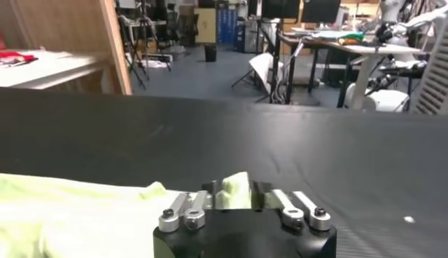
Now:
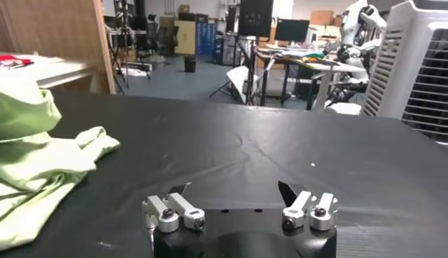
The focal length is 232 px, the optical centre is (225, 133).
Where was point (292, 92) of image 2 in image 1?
[321, 79]
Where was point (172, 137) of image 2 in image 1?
[176, 161]
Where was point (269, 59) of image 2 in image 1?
[297, 43]
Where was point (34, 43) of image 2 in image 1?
[46, 38]
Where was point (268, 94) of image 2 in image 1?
[295, 83]
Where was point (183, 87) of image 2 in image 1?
[204, 78]
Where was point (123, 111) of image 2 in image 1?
[117, 118]
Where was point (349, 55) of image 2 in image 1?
[392, 34]
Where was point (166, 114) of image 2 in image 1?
[171, 122]
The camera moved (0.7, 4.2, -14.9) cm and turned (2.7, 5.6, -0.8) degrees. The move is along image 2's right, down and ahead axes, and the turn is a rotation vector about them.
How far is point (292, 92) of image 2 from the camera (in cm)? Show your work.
Same point in image 1: (321, 79)
Lens distortion: small
Without the rotation = (321, 79) rotated by (-2.7, -5.6, 0.8) degrees = (295, 93)
Parallax in x = 295 − 292 = 3 px, too small to triangulate
Depth by eye ≈ 389.8 cm
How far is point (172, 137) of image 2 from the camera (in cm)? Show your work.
Same point in image 1: (176, 161)
Lens distortion: small
Without the rotation = (176, 161) rotated by (-2.7, -5.6, 0.8) degrees = (151, 172)
Parallax in y = 172 − 137 = 35 px
Pixels from centre = 172 − 133 = 39 px
Depth = (focal length × move down − pixels from centre × move ahead) ÷ parallax = (232 × 4.2 − 39 × (-14.9)) ÷ 35 = (974.4 − (-581.1)) ÷ 35 = 1555.5 ÷ 35 = 44.4 cm
